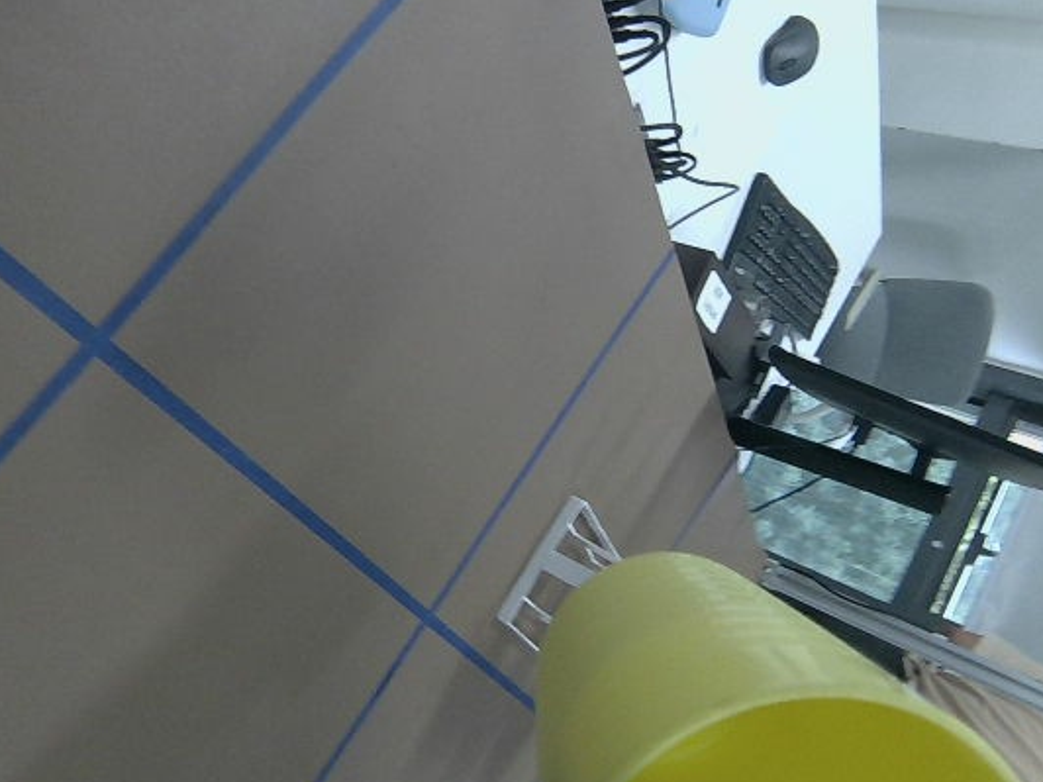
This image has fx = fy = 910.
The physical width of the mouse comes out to 9.0 centimetres.
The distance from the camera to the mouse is 109.6 centimetres.
